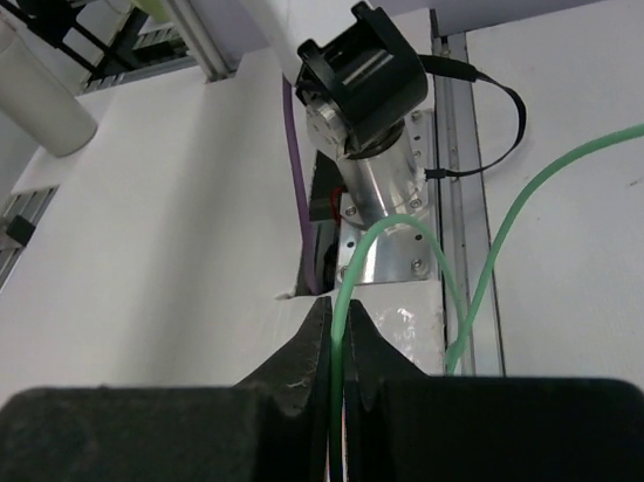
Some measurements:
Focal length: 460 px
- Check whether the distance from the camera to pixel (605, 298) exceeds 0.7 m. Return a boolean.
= false
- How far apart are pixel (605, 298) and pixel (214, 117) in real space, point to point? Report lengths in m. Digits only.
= 0.48
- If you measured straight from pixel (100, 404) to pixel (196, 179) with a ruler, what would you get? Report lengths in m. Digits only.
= 0.53
